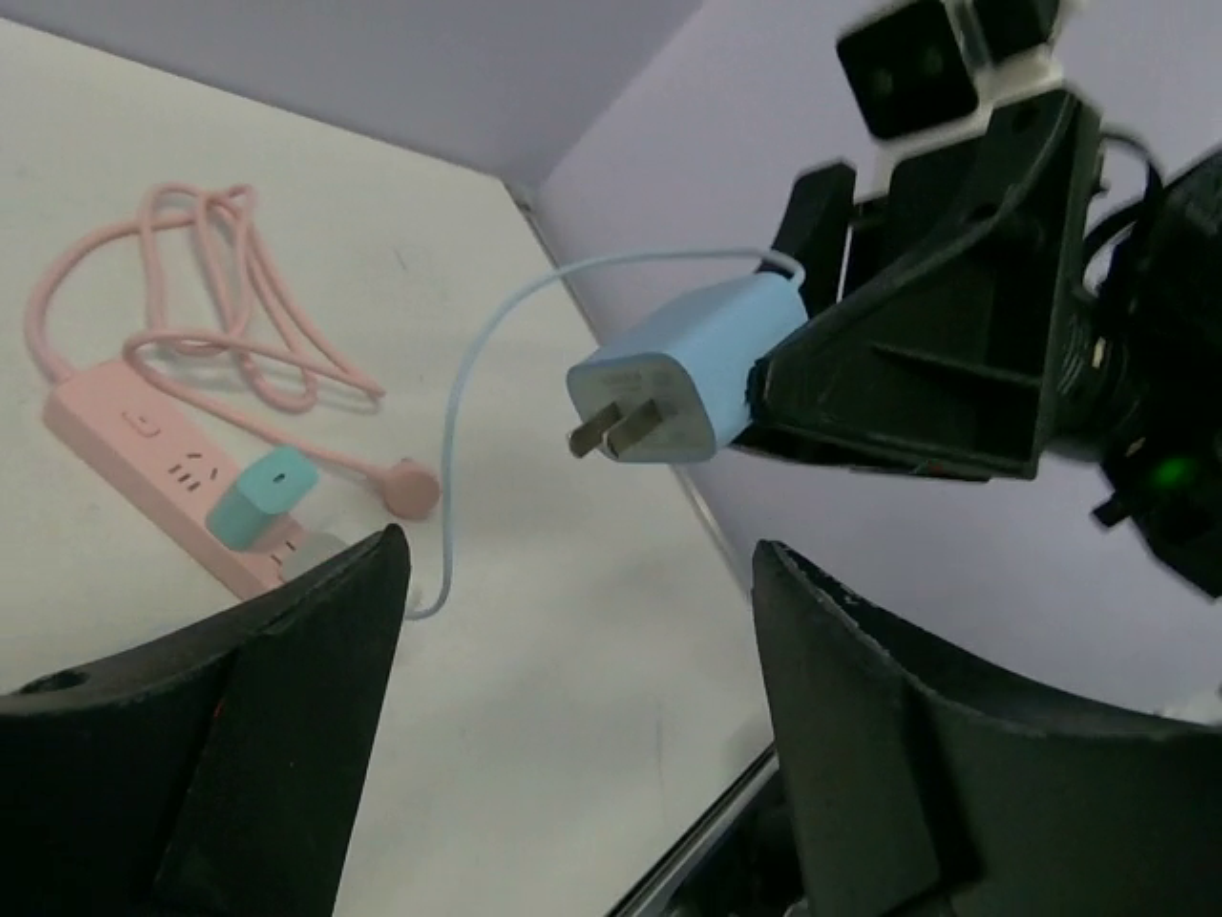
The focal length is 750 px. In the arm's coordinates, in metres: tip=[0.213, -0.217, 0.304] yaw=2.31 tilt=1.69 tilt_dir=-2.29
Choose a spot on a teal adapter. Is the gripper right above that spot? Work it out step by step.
Teal adapter: at (262, 493)
Going straight down, the gripper lands at: (100, 913)
Offset right in the image ≈ -0.030 m (measured parallel to the ground, though from here the point appears right of the landing spot)
Offset up in the image ≈ 0.164 m
Image right, in the arm's axes = (cos(yaw), sin(yaw)) = (cos(2.31), sin(2.31)) = (-0.674, 0.739)
Image up, in the arm's axes = (-sin(yaw), cos(yaw)) = (-0.739, -0.674)
Move = offset right × image right + offset up × image up = -0.030 × (-0.674, 0.739) + 0.164 × (-0.739, -0.674) = (-0.101, -0.133) m
New position = tip + move = (0.213, -0.217) + (-0.101, -0.133) = (0.112, -0.350) m
Length of the move = √((-0.101)² + (-0.133)²) = 0.167 m
Lined up (within 0.02 m)? 0.167 ≥ 0.02, so no
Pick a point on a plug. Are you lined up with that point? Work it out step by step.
Plug: at (673, 392)
Going straight down, the gripper lands at: (100, 913)
Offset right in the image ≈ 0.002 m
Offset up in the image ≈ 0.028 m
Image right, in the arm's axes = (cos(yaw), sin(yaw)) = (cos(2.31), sin(2.31)) = (-0.674, 0.739)
Image up, in the arm's axes = (-sin(yaw), cos(yaw)) = (-0.739, -0.674)
Move = offset right × image right + offset up × image up = 0.002 × (-0.674, 0.739) + 0.028 × (-0.739, -0.674) = (-0.022, -0.017) m
New position = tip + move = (0.213, -0.217) + (-0.022, -0.017) = (0.191, -0.234) m
Length of the move = √((-0.022)² + (-0.017)²) = 0.028 m
Lined up (within 0.02 m)? 0.028 ≥ 0.02, so no
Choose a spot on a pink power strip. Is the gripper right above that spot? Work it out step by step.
Pink power strip: at (144, 444)
Going straight down, the gripper lands at: (100, 913)
Offset right in the image ≈ -0.087 m (measured parallel to the ground, though from here the point appears right of the landing spot)
Offset up in the image ≈ 0.190 m
Image right, in the arm's axes = (cos(yaw), sin(yaw)) = (cos(2.31), sin(2.31)) = (-0.674, 0.739)
Image up, in the arm's axes = (-sin(yaw), cos(yaw)) = (-0.739, -0.674)
Move = offset right × image right + offset up × image up = -0.087 × (-0.674, 0.739) + 0.190 × (-0.739, -0.674) = (-0.082, -0.192) m
New position = tip + move = (0.213, -0.217) + (-0.082, -0.192) = (0.131, -0.409) m
Length of the move = √((-0.082)² + (-0.192)²) = 0.209 m
Lined up (within 0.02 m)? 0.209 ≥ 0.02, so no
